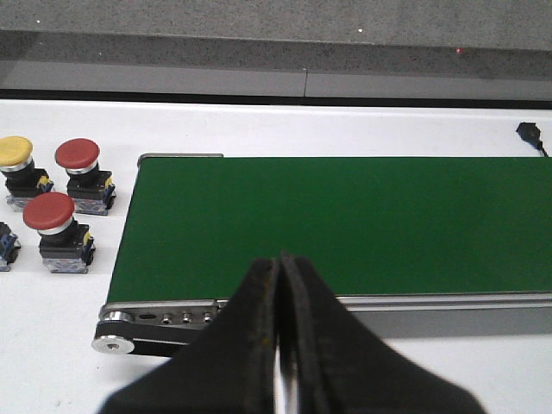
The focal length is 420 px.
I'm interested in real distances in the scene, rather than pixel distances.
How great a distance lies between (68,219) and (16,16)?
321mm

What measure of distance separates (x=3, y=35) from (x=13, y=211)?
21.9 centimetres

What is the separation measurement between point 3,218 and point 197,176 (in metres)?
0.207

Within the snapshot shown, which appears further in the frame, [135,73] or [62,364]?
[135,73]

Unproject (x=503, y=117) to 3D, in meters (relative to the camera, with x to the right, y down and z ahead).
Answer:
(0.311, -0.096, 0.586)

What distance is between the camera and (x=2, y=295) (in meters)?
0.367

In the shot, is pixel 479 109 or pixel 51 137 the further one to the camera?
pixel 479 109

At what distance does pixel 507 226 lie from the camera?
0.362 meters

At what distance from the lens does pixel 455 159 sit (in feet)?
1.369

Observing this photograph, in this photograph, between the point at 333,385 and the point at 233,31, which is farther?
the point at 233,31

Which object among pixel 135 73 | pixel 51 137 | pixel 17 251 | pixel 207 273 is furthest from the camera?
pixel 135 73

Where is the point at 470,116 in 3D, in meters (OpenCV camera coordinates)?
(0.266, -0.099, 0.584)

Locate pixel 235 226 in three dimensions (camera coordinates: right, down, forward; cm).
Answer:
(-3.4, 3.2, 34.8)

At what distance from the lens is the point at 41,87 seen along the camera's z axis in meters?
0.560

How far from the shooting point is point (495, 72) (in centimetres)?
55.3

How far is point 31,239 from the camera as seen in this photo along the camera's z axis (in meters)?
0.409

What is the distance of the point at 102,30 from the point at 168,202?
0.266 metres

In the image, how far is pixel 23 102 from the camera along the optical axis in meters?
0.555

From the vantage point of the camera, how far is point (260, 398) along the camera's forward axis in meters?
0.059

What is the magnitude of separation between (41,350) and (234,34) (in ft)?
1.253

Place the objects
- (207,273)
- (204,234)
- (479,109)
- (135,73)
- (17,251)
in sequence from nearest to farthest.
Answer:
(207,273) < (204,234) < (17,251) < (135,73) < (479,109)

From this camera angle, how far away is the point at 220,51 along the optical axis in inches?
20.45

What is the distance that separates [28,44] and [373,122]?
1.428 ft
